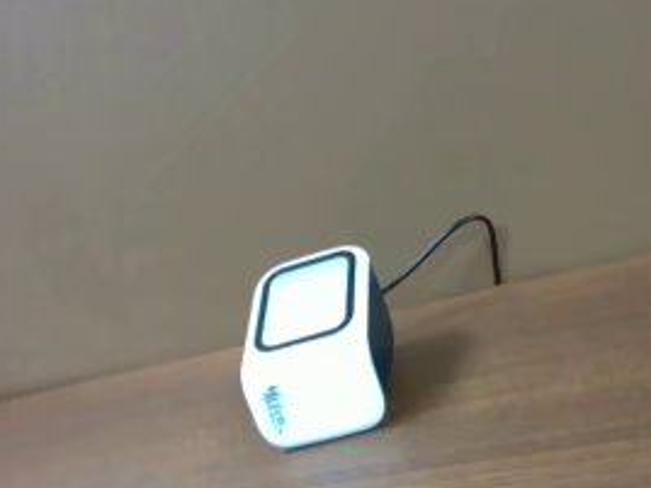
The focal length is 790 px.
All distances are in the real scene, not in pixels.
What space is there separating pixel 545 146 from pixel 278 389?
26.1 centimetres

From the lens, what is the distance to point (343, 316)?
507mm

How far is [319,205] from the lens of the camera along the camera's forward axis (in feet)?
2.12

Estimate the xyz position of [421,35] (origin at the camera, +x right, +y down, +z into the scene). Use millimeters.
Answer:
(70, -147, 567)

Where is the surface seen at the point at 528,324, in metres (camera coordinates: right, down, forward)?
(0.144, 0.057, 0.541)

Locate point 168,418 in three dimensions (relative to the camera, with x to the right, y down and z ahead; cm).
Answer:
(-12.1, 13.9, 63.9)

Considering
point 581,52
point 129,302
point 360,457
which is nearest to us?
point 360,457

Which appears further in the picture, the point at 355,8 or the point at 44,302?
the point at 44,302

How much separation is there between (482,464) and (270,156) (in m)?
0.32

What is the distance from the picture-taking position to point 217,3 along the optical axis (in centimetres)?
60.6

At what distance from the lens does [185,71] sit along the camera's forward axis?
63.6cm

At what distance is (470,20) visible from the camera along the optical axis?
55.2cm

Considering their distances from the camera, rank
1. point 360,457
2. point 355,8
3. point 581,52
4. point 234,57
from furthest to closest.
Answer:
point 234,57, point 355,8, point 581,52, point 360,457

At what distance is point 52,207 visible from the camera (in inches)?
28.63

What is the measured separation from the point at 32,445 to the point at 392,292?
1.088 ft

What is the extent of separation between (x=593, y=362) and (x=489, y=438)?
8.6cm

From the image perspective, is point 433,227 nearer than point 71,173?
Yes

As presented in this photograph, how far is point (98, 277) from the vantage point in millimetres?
746

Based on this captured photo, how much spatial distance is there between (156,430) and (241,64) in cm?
28.7

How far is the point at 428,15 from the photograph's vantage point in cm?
56.0

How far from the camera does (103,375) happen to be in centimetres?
79.3

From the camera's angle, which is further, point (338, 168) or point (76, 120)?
point (76, 120)

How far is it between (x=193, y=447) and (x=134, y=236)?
0.22 m
